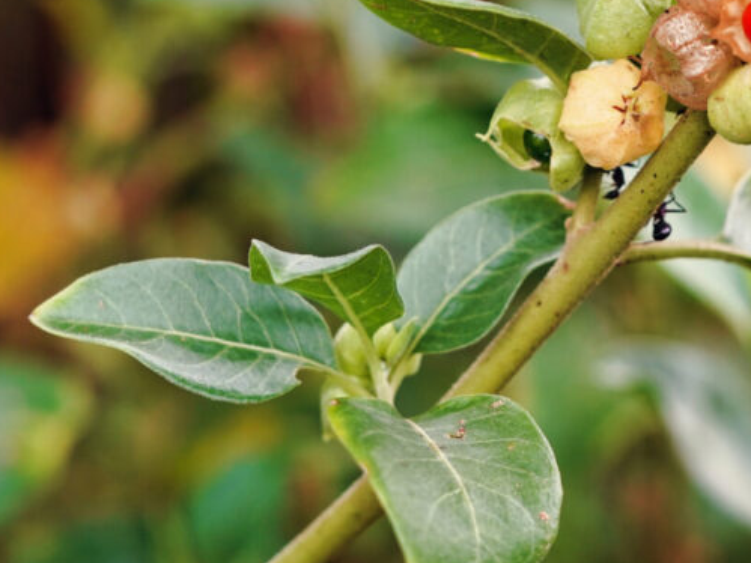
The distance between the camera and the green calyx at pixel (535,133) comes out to 234 mm.
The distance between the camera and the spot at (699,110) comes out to 226 mm.
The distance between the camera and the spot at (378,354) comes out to 241 mm.
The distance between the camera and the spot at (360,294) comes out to 231 mm.
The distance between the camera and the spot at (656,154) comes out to 226 mm.
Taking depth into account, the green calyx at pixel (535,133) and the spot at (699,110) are 20 mm apart.
